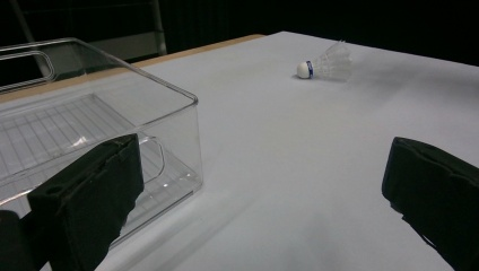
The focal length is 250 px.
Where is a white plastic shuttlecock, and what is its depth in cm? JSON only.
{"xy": [330, 67], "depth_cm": 40.1}
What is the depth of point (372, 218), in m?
0.18
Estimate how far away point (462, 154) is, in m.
0.24
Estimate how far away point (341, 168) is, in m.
0.23
